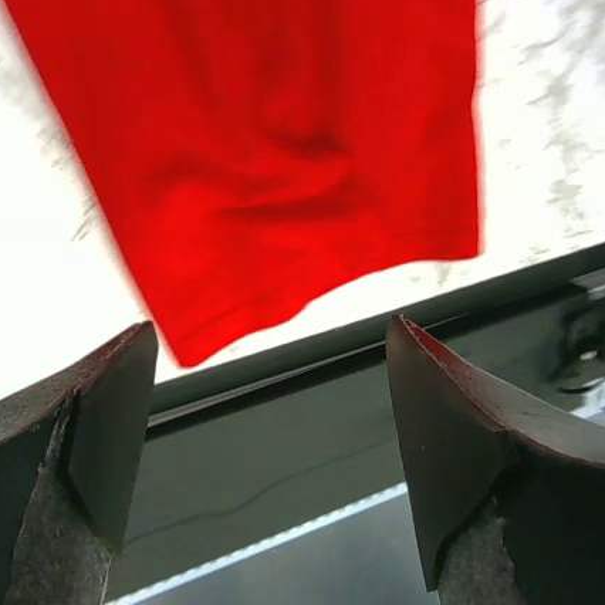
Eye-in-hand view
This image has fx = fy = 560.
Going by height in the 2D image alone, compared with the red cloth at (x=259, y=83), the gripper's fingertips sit lower.
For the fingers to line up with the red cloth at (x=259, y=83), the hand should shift 0.2 in left.
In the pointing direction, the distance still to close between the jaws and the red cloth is 6.1 in.
